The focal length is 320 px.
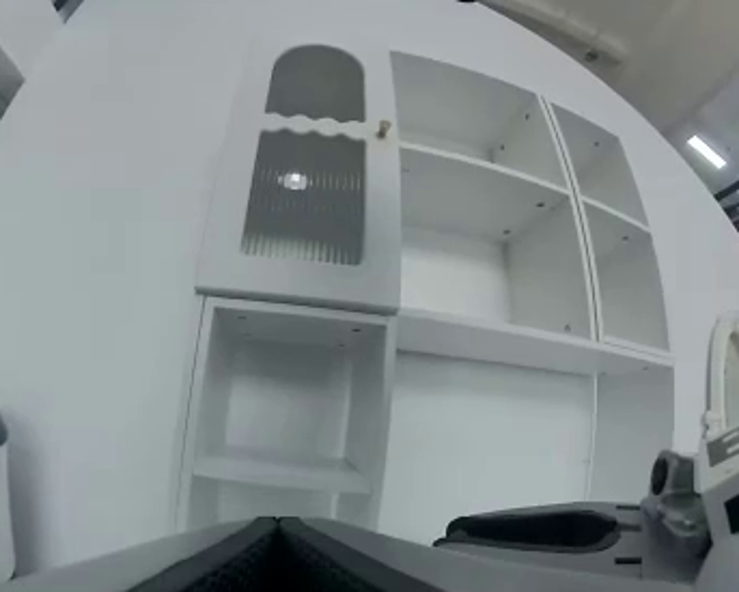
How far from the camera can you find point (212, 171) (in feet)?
2.519

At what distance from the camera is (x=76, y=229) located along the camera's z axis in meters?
0.642

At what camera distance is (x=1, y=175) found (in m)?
0.640

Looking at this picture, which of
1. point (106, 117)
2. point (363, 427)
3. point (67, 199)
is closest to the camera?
point (363, 427)

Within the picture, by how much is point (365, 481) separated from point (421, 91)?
865mm

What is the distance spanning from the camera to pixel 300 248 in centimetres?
46.4

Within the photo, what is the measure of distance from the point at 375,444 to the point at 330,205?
0.355 metres

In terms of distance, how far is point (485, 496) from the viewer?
679mm

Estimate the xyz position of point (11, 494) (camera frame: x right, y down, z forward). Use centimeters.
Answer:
(-85.3, 46.4, 38.2)

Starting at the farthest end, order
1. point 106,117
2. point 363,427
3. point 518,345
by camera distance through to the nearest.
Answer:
point 106,117
point 518,345
point 363,427

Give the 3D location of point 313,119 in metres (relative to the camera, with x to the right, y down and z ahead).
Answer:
(-0.083, -0.313, 0.553)

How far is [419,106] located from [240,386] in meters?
0.820

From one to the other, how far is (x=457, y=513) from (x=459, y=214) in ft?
2.196

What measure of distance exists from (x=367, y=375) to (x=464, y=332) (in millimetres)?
173

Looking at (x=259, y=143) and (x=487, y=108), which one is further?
(x=487, y=108)

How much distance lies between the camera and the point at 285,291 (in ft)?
1.418

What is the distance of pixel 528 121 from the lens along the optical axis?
812 millimetres

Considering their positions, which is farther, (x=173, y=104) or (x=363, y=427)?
(x=173, y=104)

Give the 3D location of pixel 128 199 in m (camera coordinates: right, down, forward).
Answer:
(-0.602, -0.285, 0.698)

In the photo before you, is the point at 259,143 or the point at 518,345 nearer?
the point at 259,143

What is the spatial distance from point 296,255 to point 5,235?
95.2cm

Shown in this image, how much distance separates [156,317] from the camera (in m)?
0.622

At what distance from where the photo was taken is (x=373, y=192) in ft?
1.716
